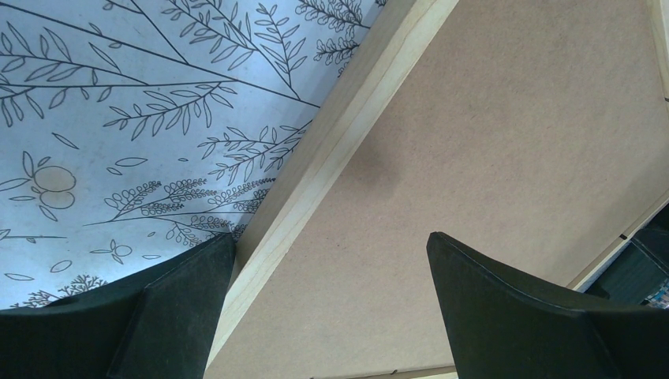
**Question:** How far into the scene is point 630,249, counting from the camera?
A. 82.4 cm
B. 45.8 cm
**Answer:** B

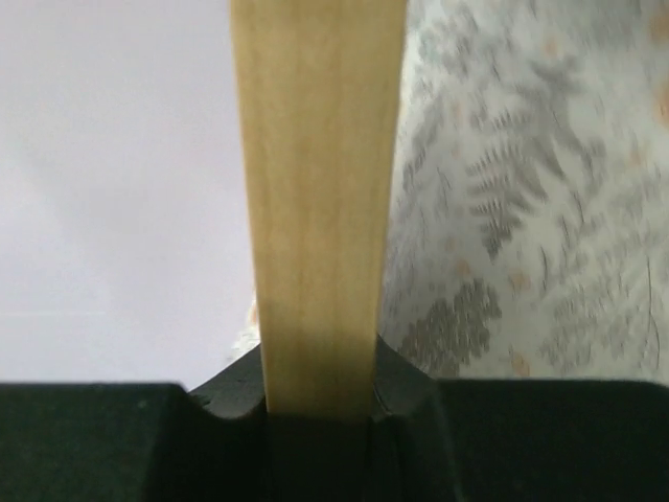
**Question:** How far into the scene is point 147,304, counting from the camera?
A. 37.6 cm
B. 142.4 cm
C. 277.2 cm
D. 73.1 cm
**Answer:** D

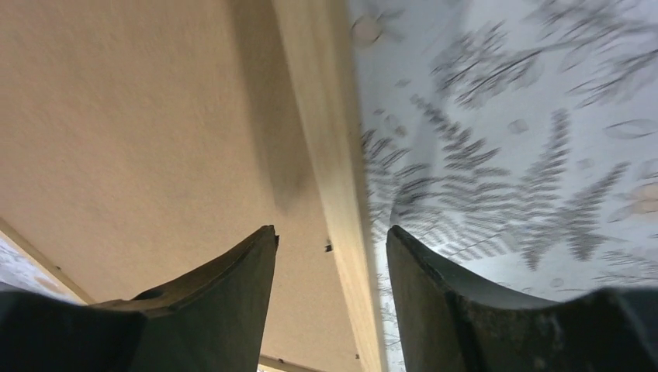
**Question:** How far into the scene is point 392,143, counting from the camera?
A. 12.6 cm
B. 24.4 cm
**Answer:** A

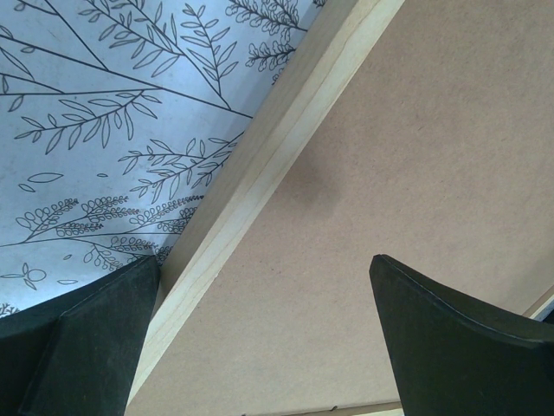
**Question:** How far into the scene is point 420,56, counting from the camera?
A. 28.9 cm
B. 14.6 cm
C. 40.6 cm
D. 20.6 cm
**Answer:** B

